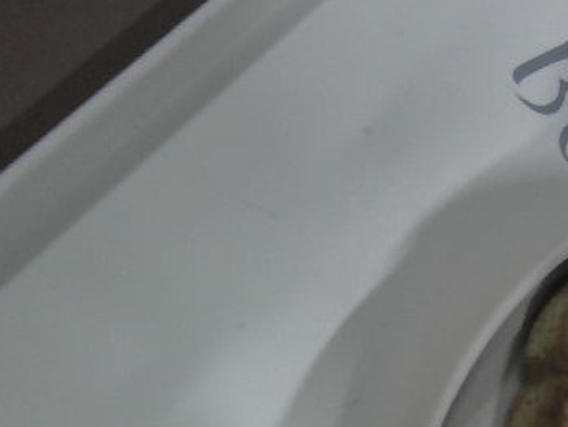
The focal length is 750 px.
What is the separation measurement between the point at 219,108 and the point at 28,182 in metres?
0.044

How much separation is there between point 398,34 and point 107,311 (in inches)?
3.76

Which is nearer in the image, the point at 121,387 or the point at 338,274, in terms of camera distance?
the point at 121,387

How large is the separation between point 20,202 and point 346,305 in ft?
0.247

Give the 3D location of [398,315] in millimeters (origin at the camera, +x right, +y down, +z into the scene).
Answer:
(28, 25, 182)

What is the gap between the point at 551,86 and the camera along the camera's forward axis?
0.666ft

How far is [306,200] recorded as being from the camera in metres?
0.174

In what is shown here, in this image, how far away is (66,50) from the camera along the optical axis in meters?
0.157

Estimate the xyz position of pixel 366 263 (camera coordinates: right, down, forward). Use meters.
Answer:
(0.020, 0.012, 0.179)

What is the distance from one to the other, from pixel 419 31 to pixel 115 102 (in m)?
0.078

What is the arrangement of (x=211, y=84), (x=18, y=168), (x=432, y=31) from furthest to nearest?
1. (x=432, y=31)
2. (x=211, y=84)
3. (x=18, y=168)

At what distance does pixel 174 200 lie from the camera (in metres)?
0.163

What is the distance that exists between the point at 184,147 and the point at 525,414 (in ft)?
0.338

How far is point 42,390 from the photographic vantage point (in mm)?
151

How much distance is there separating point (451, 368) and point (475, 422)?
1.5 cm

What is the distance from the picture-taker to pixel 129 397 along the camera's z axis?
0.514 ft

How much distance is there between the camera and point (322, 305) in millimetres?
174

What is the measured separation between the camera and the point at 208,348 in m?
0.164

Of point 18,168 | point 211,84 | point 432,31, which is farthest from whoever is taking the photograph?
point 432,31

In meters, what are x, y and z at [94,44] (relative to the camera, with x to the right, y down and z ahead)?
(-0.038, -0.034, 0.159)

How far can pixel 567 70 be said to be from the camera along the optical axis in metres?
0.205

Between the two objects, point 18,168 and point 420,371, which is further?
point 420,371
